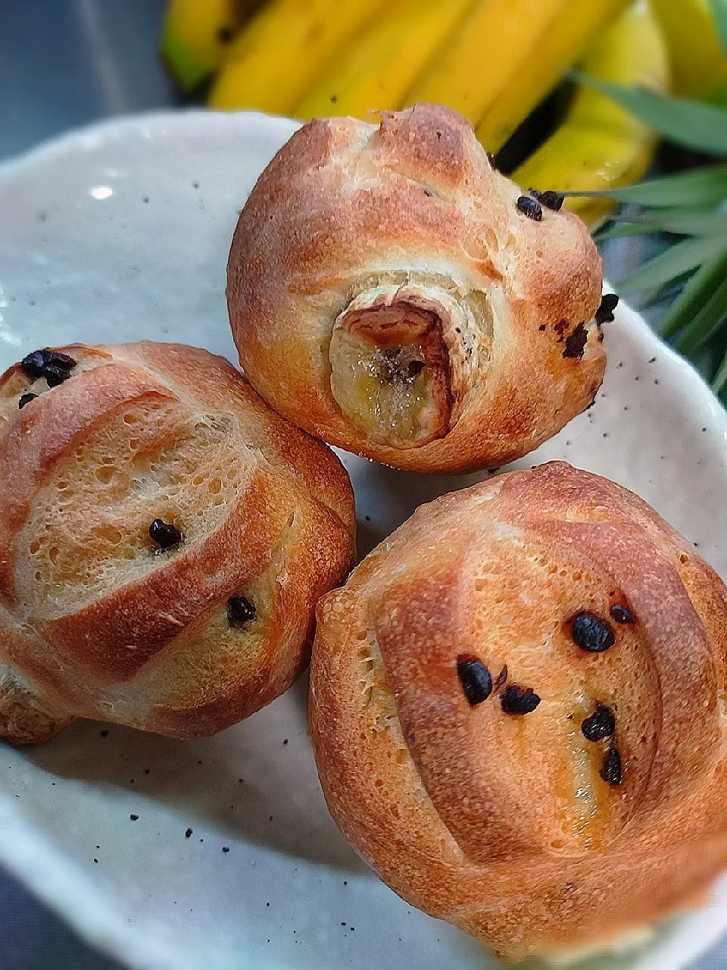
Query: Depth to the baked bread roll located at (x=413, y=296), please. (Unit: millimetres) No need to be exact. Answer in a sentence.
Result: The baked bread roll located at (x=413, y=296) has a depth from the camera of 227 mm.
Query: Depth to point (x=8, y=604), please. (Unit: millimetres) No need to be exact. Tell me briefly.
Result: Point (x=8, y=604) has a depth from the camera of 245 mm.
Query: Depth to point (x=135, y=248), please. (Unit: millimetres) No need to be exact. Tell me briefly.
Result: Point (x=135, y=248) has a depth from the camera of 311 mm.
Query: Depth to point (x=191, y=785), please. (Unit: millimetres) No need to be exact. Tell me briefly.
Result: Point (x=191, y=785) has a depth from the camera of 274 mm.
Query: Depth to point (x=512, y=737), please. (Unit: millimetres) No need to be exact. Tell me briefly.
Result: Point (x=512, y=737) has a depth from the camera of 231 mm.
Query: Between point (x=8, y=604) and the baked bread roll located at (x=413, y=296), how far is it? (Unit: millimetres) No need to be exact. Answer in a sentence.
Result: A straight line from the baked bread roll located at (x=413, y=296) to point (x=8, y=604) would be 105 mm long.
